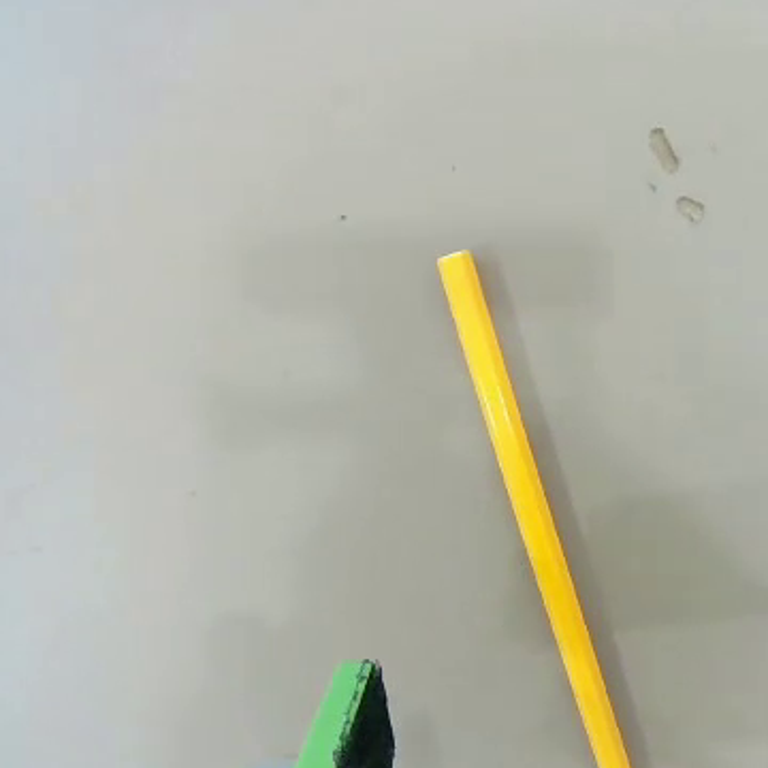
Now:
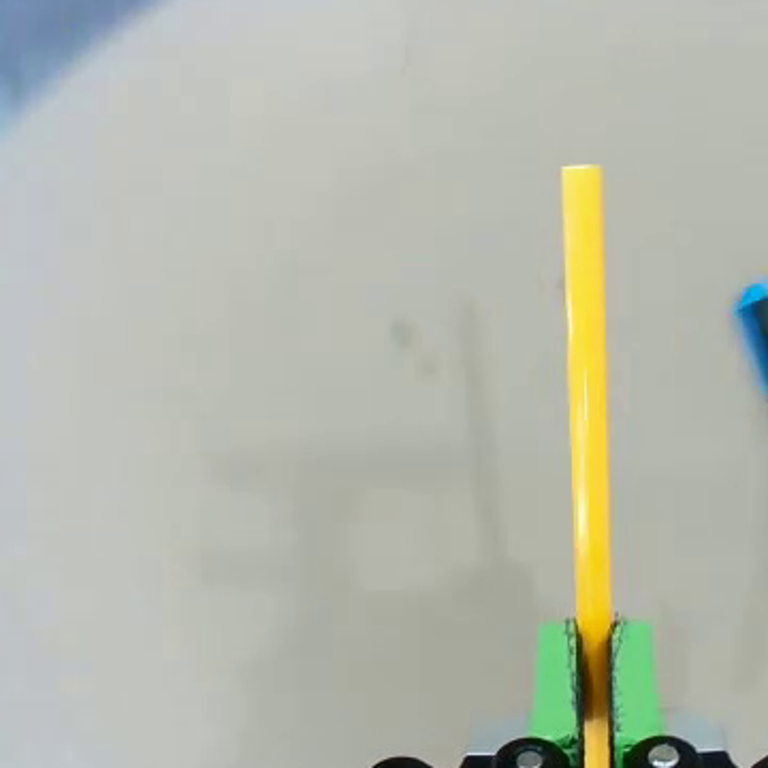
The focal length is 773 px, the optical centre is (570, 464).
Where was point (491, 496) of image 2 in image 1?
[730, 422]
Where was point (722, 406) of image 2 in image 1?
out of view
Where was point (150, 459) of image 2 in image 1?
[232, 231]
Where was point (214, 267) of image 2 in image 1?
out of view
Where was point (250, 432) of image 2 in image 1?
[395, 226]
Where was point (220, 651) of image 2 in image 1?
[265, 531]
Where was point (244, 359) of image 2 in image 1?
[415, 118]
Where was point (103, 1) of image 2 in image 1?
out of view
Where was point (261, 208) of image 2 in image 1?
out of view
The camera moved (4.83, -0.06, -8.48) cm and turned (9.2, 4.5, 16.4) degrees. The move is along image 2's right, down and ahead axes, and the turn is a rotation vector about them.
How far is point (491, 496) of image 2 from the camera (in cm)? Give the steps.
In image 1: (730, 422)
Lens distortion: small
Corrected for the turn = (730, 422) rotated by (-9.2, -4.5, -16.4) degrees = (668, 510)
Shift in x = 668 - 491 = 177 px
Pixels from centre = 668 - 570 = 98 px
Depth = (focal length * move right - pixels from centre * move ahead) / shift = (773 * 4.83 - 98 * (-8.48)) / 177 = (3733.59 - (-831.04)) / 177 = 4564.63 / 177 = 25.8 cm
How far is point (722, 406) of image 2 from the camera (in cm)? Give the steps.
In image 1: out of view, so can't triangulate
Depth ≈ 26.0 cm
